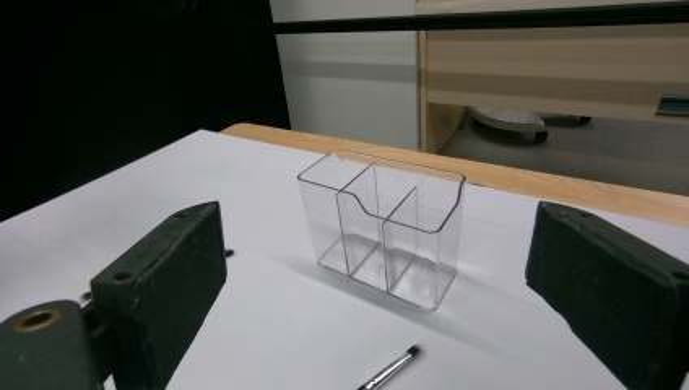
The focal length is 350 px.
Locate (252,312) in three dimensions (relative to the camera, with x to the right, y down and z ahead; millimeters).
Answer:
(-80, 104, 311)

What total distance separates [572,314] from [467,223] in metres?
0.307

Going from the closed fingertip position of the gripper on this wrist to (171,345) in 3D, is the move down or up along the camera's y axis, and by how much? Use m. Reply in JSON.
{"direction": "down", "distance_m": 0.023}

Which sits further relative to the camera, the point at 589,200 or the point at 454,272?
the point at 589,200

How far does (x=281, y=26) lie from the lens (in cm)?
136.7

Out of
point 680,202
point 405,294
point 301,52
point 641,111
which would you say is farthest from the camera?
point 301,52

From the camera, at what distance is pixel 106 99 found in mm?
1208

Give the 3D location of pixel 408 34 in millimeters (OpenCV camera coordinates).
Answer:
(261, -642, 1414)

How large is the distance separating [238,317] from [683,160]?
196.7 cm

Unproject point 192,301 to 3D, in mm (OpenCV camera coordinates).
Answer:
(-33, 23, 77)

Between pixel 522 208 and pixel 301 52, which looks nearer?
pixel 522 208

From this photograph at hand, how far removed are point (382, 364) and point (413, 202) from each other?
0.426 ft

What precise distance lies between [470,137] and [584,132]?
56.1cm

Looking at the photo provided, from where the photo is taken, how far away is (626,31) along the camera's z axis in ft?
3.489

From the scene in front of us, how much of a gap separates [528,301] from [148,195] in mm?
503

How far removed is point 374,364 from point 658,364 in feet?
0.717

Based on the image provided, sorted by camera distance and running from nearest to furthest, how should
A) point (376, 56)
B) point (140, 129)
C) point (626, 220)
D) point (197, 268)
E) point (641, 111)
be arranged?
point (197, 268), point (626, 220), point (641, 111), point (140, 129), point (376, 56)

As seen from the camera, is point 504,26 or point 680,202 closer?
point 680,202

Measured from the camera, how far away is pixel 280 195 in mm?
474

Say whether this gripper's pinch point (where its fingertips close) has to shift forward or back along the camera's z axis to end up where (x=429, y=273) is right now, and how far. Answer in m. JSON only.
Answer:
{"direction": "forward", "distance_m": 0.154}

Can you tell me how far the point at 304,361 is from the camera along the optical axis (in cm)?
26.6

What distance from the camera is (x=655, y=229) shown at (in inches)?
13.30

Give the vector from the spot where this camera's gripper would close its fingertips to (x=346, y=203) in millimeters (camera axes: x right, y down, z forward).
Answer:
(-6, 1, 167)

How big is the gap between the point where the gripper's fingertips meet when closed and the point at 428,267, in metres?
0.167

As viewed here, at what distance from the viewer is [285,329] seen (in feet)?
0.958

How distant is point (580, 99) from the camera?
48.27 inches

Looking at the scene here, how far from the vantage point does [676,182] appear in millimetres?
1373
